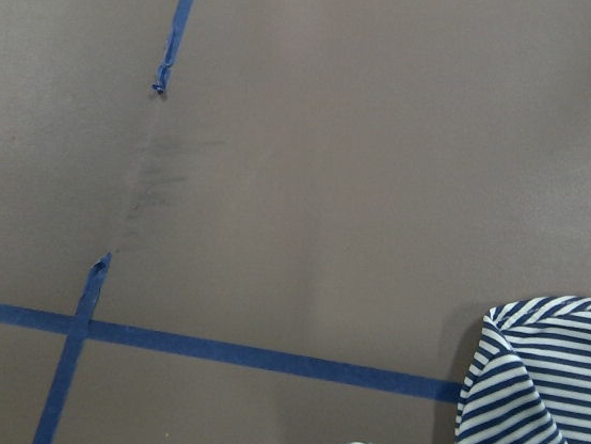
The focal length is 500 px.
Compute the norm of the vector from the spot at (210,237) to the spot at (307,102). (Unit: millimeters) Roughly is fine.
104

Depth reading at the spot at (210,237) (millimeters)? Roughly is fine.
281

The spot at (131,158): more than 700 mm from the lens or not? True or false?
False

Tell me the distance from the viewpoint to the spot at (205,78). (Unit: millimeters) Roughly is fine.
322

